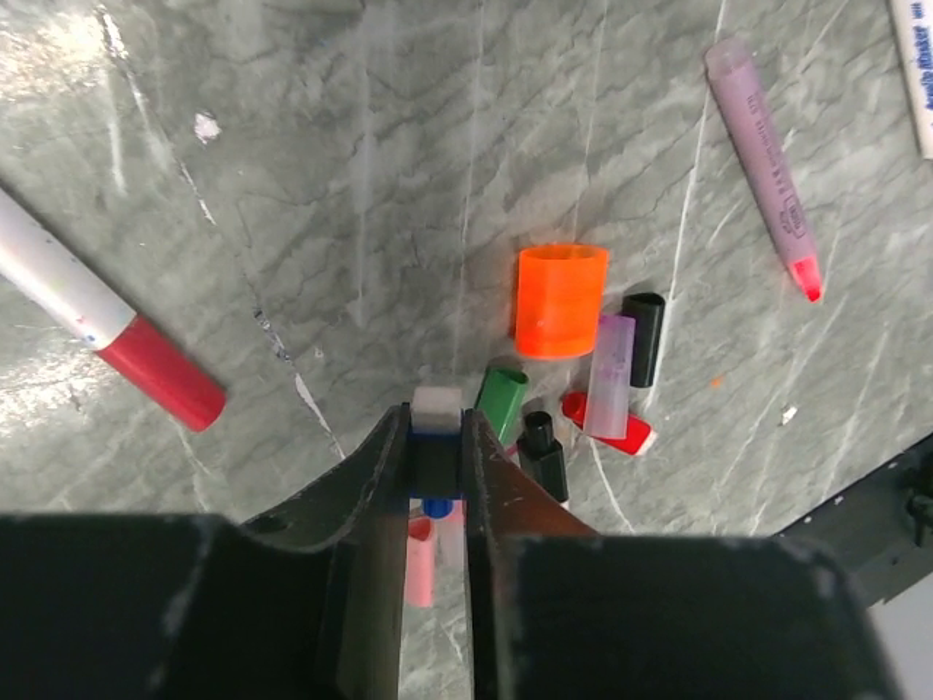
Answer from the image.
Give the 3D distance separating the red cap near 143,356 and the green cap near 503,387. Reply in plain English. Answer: Estimated: 9.6 cm.
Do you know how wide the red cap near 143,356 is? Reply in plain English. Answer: My estimate is 1.2 cm.
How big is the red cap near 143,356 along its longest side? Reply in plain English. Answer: close to 2.9 cm
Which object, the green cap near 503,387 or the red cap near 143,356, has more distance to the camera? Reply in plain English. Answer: It's the green cap.
